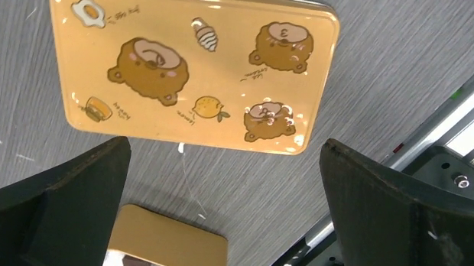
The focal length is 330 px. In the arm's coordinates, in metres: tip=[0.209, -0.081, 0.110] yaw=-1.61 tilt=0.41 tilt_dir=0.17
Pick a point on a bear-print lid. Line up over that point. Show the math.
Bear-print lid: pixel (195, 61)
Spot straight below the gripper: (234, 69)
Error right in the image ≈ -0.027 m
Error up in the image ≈ 0.006 m
Image right, in the arm's axes = (cos(yaw), sin(yaw)) = (cos(-1.61), sin(-1.61)) = (-0.039, -0.999)
Image up, in the arm's axes = (-sin(yaw), cos(yaw)) = (0.999, -0.039)
Move = error right × image right + error up × image up = -0.027 × (-0.039, -0.999) + 0.006 × (0.999, -0.039) = (0.007, 0.027) m
Goal = tip + move = (0.209, -0.081) + (0.007, 0.027) = (0.216, -0.054) m
Length of the move = √(0.007² + 0.027²) = 0.028 m
Lined up before the move (within 0.02 m)? 0.028 ≥ 0.02, so no
